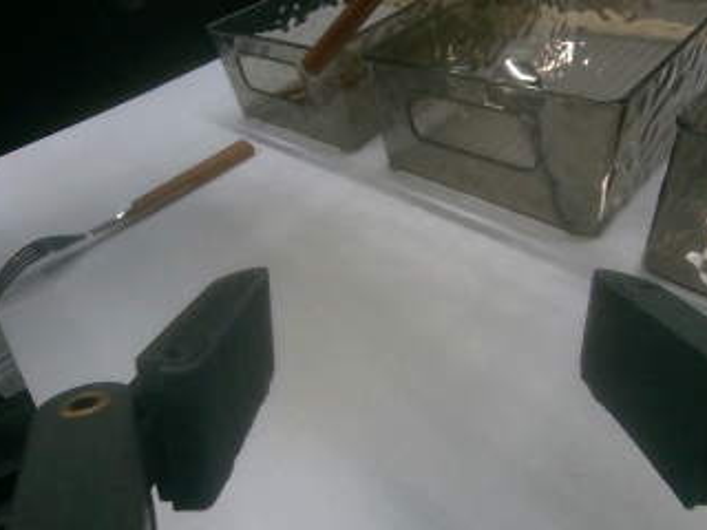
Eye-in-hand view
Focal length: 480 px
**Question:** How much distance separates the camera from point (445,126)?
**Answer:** Roughly 28.1 cm.

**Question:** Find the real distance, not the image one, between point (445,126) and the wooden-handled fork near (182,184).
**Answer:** Roughly 19.7 cm.

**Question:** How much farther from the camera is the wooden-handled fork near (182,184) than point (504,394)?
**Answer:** Roughly 16.6 cm.

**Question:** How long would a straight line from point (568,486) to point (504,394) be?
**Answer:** Roughly 4.1 cm.

